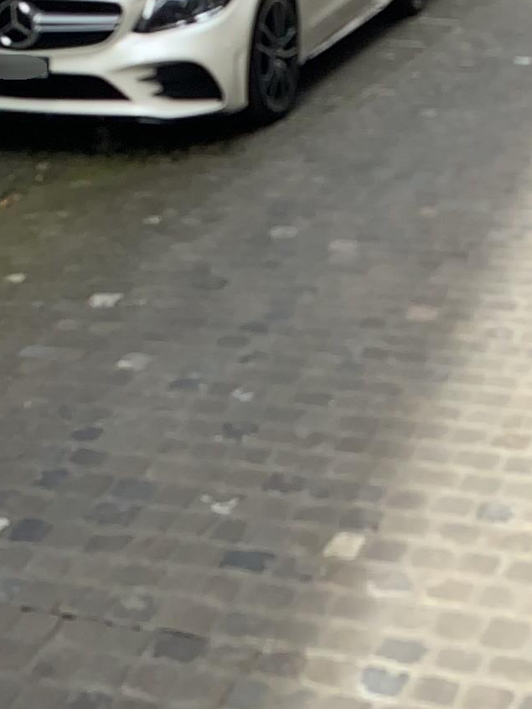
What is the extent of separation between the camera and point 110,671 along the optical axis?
2.48 m

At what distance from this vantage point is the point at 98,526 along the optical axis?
2.94m

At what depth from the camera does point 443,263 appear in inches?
166

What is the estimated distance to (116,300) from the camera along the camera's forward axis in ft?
13.6

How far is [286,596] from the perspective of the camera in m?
2.64

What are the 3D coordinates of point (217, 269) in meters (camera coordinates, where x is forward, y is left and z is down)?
(4.33, 0.16, -0.28)

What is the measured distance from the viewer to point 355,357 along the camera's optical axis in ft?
11.9

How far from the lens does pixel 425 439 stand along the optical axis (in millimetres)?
3168

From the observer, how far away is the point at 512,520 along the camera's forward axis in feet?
9.20

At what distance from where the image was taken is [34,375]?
146 inches
